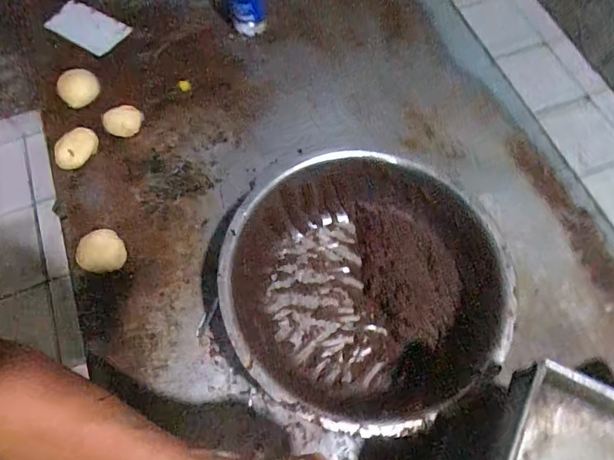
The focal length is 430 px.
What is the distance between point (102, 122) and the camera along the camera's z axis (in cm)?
75.0

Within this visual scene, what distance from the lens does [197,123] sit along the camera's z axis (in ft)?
2.207

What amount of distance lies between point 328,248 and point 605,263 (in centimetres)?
41.3

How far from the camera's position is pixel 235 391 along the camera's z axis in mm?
579

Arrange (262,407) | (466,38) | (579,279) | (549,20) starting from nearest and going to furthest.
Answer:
(262,407)
(579,279)
(466,38)
(549,20)

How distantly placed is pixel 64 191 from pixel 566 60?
168.5cm

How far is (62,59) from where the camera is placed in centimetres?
71.7

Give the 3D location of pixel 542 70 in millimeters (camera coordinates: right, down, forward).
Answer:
(862, -583, 1571)

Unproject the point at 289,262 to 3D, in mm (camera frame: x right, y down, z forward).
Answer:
(-26, 49, 645)

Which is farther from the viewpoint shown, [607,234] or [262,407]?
[607,234]

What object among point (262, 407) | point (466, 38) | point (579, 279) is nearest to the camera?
point (262, 407)

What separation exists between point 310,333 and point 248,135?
1.102 ft

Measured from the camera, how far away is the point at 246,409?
1.876ft

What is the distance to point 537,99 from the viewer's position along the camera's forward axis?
1573 millimetres

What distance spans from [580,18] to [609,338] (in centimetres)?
140.0

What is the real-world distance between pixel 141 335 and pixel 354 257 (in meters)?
0.329

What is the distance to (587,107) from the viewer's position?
5.067ft

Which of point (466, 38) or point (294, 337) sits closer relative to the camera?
point (294, 337)

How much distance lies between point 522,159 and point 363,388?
0.448 meters

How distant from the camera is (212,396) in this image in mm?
575

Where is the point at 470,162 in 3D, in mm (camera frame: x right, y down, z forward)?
(265, -109, 696)

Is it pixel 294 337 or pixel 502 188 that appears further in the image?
pixel 502 188

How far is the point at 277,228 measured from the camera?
656mm
